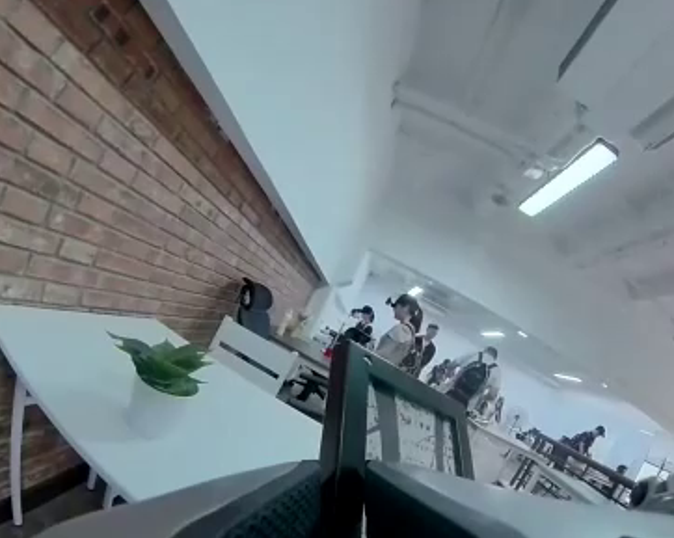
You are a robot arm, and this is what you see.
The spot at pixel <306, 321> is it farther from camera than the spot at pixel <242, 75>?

yes

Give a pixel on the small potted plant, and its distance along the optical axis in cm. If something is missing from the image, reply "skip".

<164, 371>, 36cm

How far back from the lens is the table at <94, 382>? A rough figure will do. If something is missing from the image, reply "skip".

40cm

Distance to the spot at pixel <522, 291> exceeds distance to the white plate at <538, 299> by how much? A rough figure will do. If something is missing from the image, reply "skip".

skip

